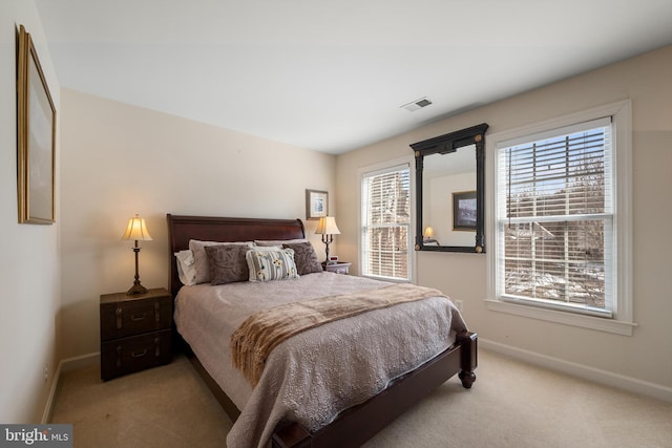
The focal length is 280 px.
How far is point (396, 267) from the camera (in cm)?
394

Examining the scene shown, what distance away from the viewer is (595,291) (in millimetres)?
2350

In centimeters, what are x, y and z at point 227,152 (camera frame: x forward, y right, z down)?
(357, -140, -92)

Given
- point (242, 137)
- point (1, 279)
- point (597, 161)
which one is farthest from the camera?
point (242, 137)

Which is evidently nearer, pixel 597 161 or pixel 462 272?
pixel 597 161

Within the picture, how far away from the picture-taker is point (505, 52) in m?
2.12

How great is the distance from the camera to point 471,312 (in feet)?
10.1

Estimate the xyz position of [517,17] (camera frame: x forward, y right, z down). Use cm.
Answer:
(177, 115, -132)

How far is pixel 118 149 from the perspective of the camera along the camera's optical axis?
9.22ft

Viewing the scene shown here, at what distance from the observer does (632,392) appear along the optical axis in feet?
6.96

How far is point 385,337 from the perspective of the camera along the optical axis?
5.45 ft

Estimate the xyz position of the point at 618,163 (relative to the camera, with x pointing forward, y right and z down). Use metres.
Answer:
(2.21, 2.25, -0.49)

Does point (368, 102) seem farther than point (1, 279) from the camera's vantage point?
Yes

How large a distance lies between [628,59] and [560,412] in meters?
2.70

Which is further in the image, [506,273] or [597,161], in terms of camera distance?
[506,273]

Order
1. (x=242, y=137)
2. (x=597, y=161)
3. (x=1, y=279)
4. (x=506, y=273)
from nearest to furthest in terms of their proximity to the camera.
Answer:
(x=1, y=279) < (x=597, y=161) < (x=506, y=273) < (x=242, y=137)

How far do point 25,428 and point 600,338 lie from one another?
3.69 m

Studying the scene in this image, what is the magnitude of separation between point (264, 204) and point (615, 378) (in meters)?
3.96

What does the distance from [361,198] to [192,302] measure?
2793 mm

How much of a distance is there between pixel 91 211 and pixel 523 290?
4.27 m

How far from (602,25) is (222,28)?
2.53 metres

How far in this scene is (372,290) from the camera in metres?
2.31

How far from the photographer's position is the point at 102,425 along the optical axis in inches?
70.2
